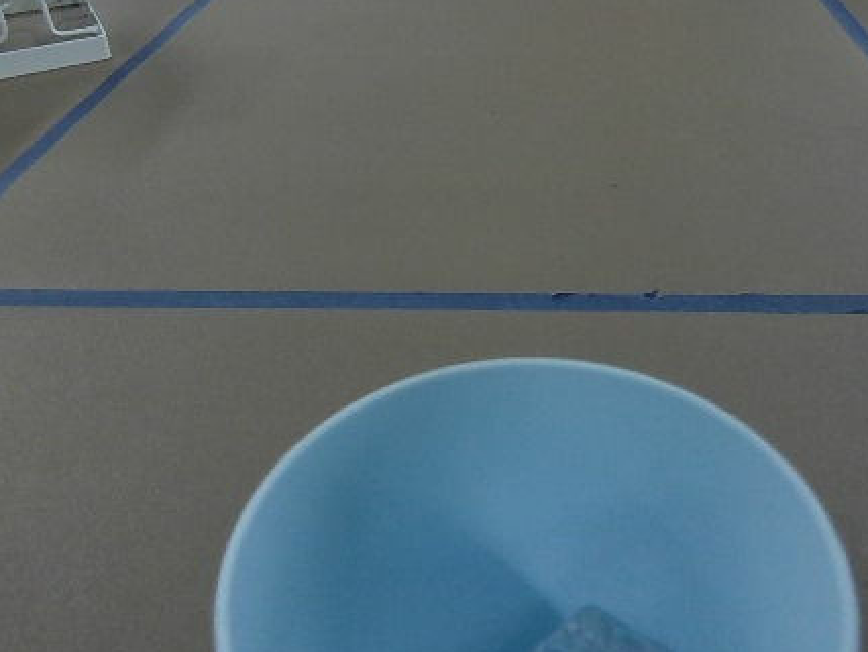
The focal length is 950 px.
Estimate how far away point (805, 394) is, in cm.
27.1
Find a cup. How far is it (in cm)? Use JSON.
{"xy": [528, 561], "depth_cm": 16.2}
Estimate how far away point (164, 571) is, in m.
0.226
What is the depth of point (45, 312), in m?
0.321
